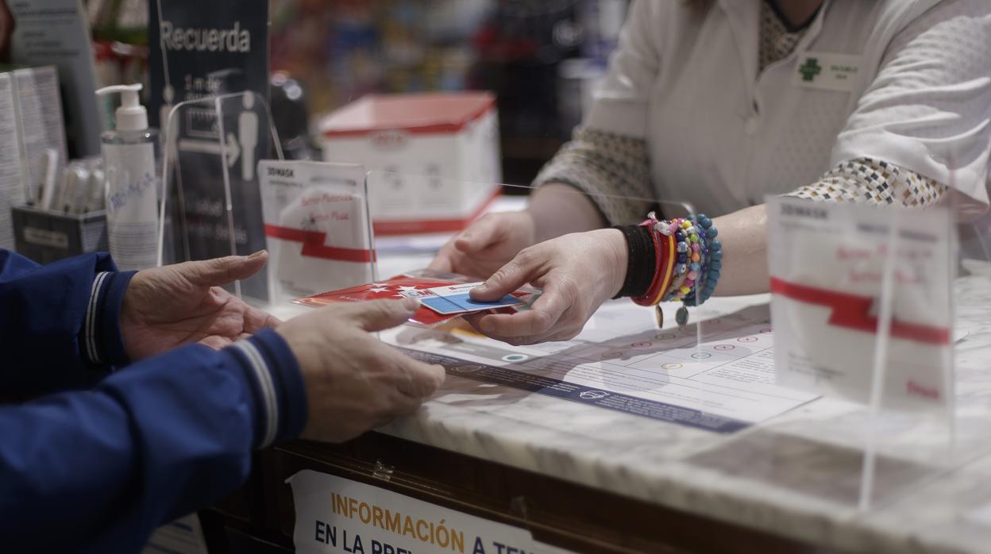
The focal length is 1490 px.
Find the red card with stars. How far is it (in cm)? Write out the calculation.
Location: (399, 291)
Edges: (294, 302), (530, 294)
Span in pixels = sqrt((530 - 294)^2 + (302 - 294)^2) = 236 px
True span: about 17.1 cm
Distance = focal length * true span / span in pixels = 1490 * 17.1 / 236 = 108.0 cm
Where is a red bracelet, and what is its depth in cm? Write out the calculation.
Location: (658, 267)
Edges: (652, 222), (653, 304)
Span in pixels = sqrt((653 - 652)^2 + (304 - 222)^2) = 82 px
True span: about 6.1 cm
Distance = focal length * true span / span in pixels = 1490 * 6.1 / 82 = 110.8 cm
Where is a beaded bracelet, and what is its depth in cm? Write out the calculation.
Location: (703, 267)
Edges: (684, 324), (711, 221)
Span in pixels = sqrt((711 - 684)^2 + (324 - 221)^2) = 106 px
True span: about 8.0 cm
Distance = focal length * true span / span in pixels = 1490 * 8.0 / 106 = 112.5 cm
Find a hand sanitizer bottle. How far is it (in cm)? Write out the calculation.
Location: (132, 183)
Edges: (128, 86), (136, 269)
Span in pixels = sqrt((136 - 128)^2 + (269 - 86)^2) = 183 px
True span: about 15.0 cm
Distance = focal length * true span / span in pixels = 1490 * 15.0 / 183 = 122.1 cm
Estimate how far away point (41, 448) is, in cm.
88.0
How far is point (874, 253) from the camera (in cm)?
86.9
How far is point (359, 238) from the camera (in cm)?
116.4
